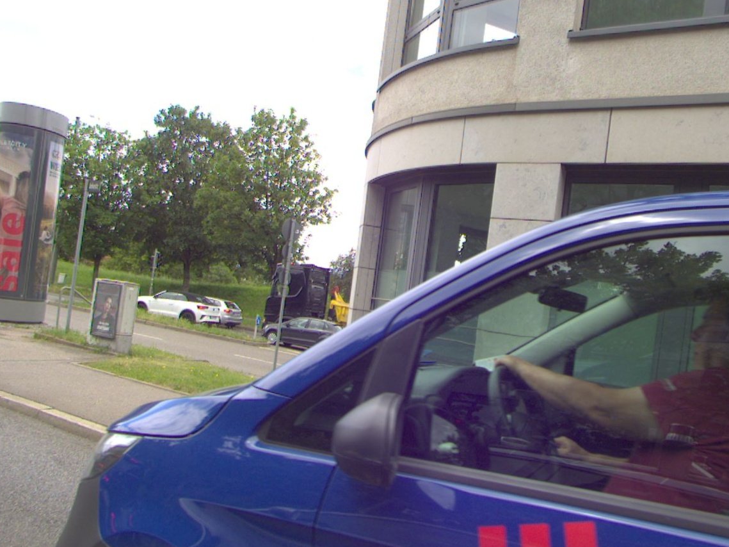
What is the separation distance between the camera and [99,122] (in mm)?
38818

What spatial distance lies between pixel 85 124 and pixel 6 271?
29023mm

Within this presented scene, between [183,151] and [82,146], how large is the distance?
669 centimetres

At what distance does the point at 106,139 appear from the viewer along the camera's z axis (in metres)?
39.3

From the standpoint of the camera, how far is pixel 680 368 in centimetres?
125

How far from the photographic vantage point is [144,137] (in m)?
42.3

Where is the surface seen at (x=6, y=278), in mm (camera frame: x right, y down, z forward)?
(-8067, 144, 14566)

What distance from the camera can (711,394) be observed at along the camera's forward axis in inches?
55.3

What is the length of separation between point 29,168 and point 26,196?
0.60 m

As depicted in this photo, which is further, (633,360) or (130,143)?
(130,143)

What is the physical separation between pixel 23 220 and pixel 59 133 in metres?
2.17

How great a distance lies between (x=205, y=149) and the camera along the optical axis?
4226cm

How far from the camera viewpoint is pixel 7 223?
14.6m

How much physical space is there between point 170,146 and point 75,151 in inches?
234

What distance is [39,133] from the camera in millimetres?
14824

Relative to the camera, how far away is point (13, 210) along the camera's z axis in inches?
578

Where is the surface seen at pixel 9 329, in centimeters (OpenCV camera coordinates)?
(-749, 115, 1359)

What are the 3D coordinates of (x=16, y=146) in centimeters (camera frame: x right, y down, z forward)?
(-782, -271, 1469)

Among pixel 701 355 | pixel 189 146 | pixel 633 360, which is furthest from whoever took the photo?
pixel 189 146

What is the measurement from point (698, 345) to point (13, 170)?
16097 mm

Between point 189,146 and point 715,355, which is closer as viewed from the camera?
point 715,355

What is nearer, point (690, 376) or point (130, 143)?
point (690, 376)

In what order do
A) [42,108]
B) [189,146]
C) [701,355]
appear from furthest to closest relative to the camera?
1. [189,146]
2. [42,108]
3. [701,355]
